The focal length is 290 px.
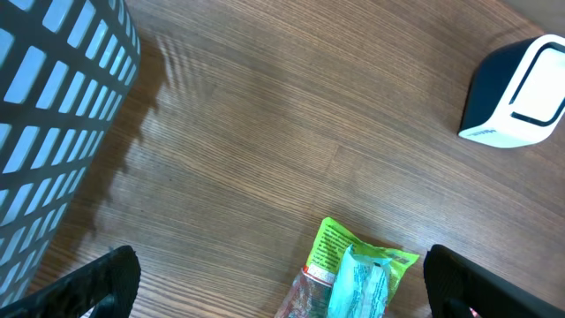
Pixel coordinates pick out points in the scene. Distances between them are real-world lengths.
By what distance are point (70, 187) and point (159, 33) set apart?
183 millimetres

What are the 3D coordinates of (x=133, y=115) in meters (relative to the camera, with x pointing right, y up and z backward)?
(-0.164, 0.048, -0.310)

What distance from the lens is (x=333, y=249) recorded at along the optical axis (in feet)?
1.09

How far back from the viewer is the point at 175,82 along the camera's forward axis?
31.7cm

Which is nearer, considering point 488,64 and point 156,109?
point 156,109

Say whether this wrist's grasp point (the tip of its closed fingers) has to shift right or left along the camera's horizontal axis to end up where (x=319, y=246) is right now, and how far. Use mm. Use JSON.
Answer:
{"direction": "right", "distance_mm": 42}

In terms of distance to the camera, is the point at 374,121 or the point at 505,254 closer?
the point at 374,121

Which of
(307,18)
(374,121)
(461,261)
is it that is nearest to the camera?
(461,261)

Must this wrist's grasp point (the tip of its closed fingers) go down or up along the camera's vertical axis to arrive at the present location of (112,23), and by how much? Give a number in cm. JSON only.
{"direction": "up", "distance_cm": 12.7}

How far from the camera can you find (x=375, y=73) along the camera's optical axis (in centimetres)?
36.2

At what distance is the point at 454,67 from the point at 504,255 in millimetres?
281

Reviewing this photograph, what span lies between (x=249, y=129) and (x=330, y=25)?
162mm

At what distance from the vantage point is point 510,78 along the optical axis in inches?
12.47

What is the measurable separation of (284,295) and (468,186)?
0.951ft

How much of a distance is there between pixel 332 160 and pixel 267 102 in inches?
4.17

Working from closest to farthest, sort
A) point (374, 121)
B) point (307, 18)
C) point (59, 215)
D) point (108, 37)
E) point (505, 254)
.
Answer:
point (108, 37) < point (59, 215) < point (307, 18) < point (374, 121) < point (505, 254)

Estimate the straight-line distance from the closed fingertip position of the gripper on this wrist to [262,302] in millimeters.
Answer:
286

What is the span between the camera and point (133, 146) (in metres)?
0.31

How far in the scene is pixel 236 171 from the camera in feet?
1.09

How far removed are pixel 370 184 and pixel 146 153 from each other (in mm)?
269

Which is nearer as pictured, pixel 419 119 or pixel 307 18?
pixel 307 18

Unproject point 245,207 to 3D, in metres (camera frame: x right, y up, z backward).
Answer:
(-0.045, -0.055, -0.337)

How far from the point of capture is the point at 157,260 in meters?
0.32

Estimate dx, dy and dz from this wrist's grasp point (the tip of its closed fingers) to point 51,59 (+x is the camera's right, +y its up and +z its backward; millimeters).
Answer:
(-122, 87, -55)

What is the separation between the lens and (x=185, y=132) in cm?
32.1

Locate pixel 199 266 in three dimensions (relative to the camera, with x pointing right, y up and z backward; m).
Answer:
(-0.098, -0.123, -0.329)

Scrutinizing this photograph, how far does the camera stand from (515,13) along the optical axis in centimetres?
40.2
